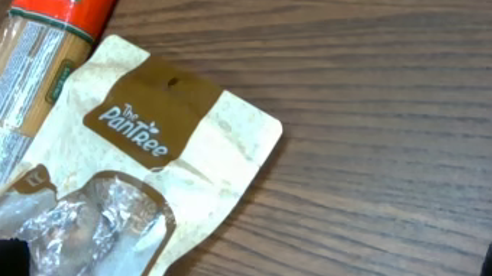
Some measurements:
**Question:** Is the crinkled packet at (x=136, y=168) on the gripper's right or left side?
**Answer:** I'm going with left.

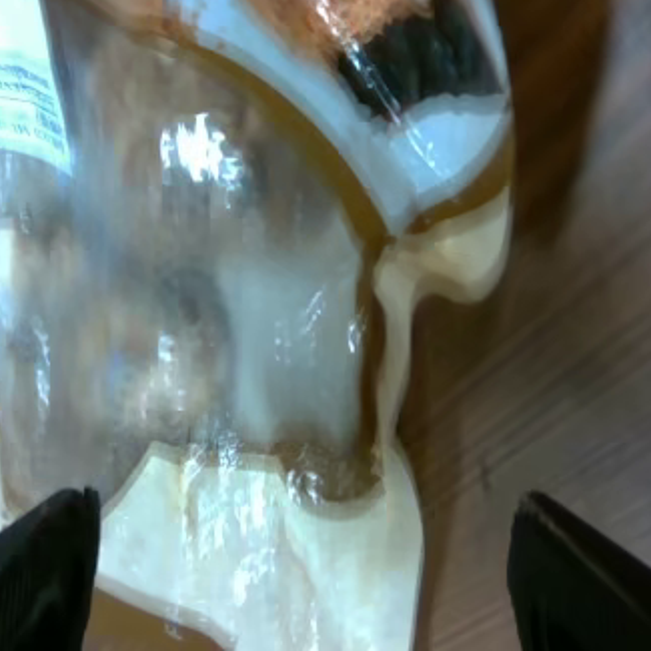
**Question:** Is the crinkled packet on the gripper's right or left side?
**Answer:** I'm going with left.

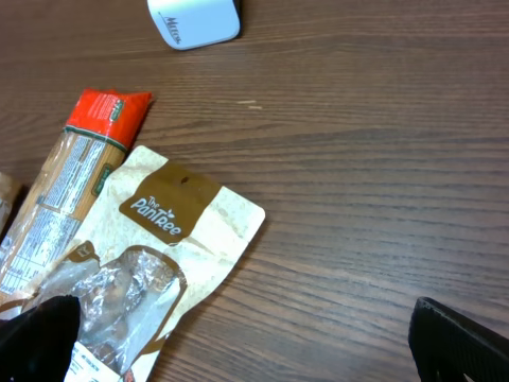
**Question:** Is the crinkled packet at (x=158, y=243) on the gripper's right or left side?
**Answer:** I'm going with left.

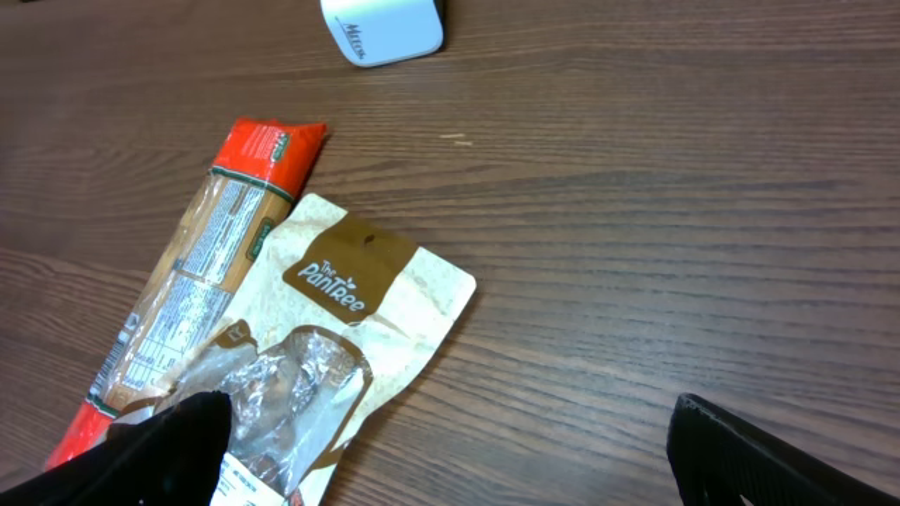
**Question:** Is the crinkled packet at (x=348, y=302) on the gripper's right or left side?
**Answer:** I'm going with left.

